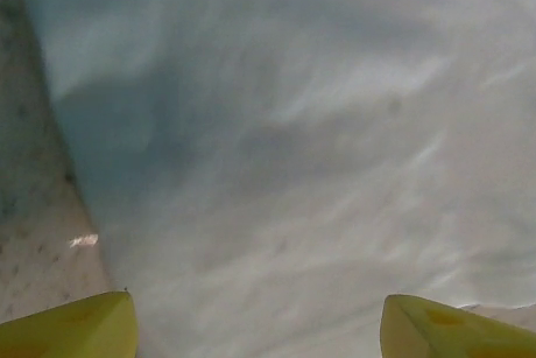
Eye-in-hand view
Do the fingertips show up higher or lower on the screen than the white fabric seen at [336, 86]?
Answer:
lower
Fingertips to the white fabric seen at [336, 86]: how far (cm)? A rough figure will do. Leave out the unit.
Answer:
7
